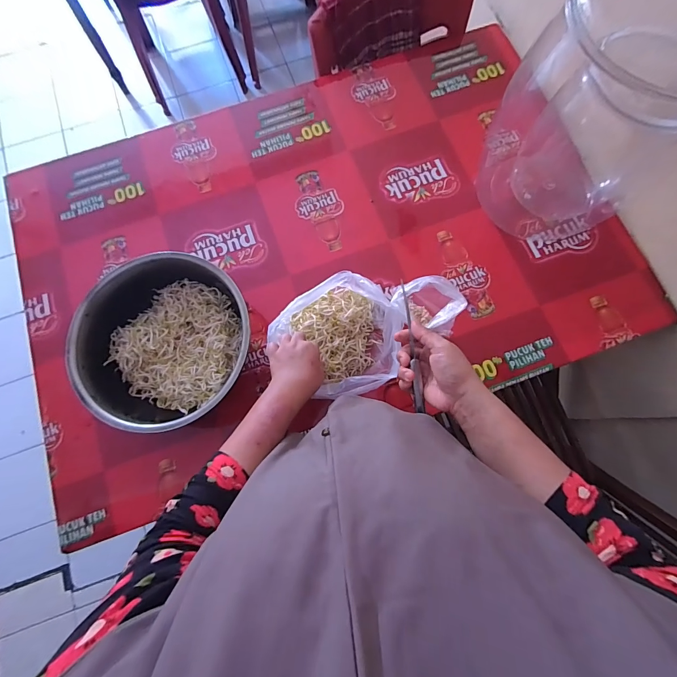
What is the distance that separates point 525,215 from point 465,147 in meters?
0.20

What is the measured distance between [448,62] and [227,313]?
30.78 inches

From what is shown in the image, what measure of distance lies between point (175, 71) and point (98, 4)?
348mm

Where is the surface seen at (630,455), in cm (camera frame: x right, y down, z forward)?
(75.8, 30.2, 86.4)

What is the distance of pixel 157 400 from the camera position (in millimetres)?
617

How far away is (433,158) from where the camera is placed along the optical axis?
732 mm

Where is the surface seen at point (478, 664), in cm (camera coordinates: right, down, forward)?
(6.6, 15.3, 15.7)

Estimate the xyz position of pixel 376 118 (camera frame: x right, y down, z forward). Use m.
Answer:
(0.087, -0.500, 0.757)

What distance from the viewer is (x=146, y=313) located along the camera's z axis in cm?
64.0

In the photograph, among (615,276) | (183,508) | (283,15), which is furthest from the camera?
(283,15)

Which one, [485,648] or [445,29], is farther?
[445,29]

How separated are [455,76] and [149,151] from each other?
72.3 centimetres

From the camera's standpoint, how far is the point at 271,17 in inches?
68.23

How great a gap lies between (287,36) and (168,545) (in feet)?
7.43

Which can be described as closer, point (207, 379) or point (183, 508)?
point (183, 508)

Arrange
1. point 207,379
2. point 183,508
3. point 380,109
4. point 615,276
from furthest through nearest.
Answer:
point 380,109 → point 615,276 → point 207,379 → point 183,508

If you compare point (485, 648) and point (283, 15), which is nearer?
point (485, 648)

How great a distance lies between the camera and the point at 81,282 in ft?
2.31

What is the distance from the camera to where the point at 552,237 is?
67.9 cm

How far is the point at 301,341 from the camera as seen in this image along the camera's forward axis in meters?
0.51

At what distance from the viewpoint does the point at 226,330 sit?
624 mm

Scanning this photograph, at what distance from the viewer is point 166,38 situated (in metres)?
2.06

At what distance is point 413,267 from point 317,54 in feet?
1.85
